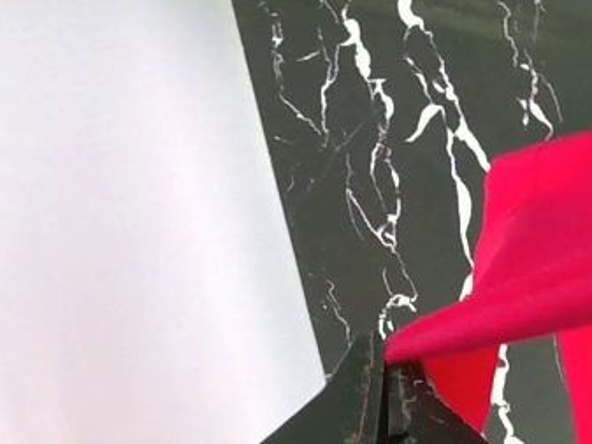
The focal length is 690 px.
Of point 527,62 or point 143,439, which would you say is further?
point 143,439

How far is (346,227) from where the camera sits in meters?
0.34

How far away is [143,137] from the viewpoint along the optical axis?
0.39 m

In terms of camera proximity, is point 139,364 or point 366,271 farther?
point 139,364

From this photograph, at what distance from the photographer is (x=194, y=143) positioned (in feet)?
1.34

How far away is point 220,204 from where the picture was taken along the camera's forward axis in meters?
0.41

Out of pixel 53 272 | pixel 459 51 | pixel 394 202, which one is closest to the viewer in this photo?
pixel 459 51

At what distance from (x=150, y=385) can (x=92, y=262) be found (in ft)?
0.22

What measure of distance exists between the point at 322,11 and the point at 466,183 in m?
0.12

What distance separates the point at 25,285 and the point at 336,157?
0.515 feet

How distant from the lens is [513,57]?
0.26m

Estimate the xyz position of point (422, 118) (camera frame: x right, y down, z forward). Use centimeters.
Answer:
(5.6, -4.5, 29.8)

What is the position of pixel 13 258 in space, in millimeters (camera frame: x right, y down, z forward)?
(-128, 18, 335)

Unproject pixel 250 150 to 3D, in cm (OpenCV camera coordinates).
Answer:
(-2.5, -4.1, 40.4)

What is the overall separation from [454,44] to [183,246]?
0.613ft

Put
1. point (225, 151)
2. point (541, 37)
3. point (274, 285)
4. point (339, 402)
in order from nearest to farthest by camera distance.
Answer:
point (339, 402) → point (541, 37) → point (274, 285) → point (225, 151)

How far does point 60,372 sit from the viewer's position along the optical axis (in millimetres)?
334

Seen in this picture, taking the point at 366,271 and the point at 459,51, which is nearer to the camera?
the point at 459,51

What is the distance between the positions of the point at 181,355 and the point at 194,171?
0.344 ft

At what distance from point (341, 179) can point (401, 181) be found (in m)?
0.04

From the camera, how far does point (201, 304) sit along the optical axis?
387 millimetres

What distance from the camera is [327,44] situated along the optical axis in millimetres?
340

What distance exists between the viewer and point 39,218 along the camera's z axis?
34.7 centimetres
